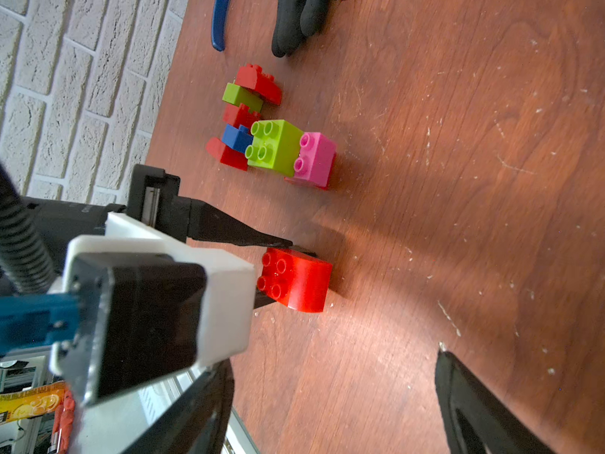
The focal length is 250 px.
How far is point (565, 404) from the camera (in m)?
0.11
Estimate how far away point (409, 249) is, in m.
0.16
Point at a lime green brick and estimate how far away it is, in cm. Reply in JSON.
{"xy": [276, 151], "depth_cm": 16.8}
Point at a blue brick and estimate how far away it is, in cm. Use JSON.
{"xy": [235, 139], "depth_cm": 25.8}
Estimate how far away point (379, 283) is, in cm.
16.9
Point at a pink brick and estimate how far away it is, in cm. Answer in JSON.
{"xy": [318, 157], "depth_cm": 17.5}
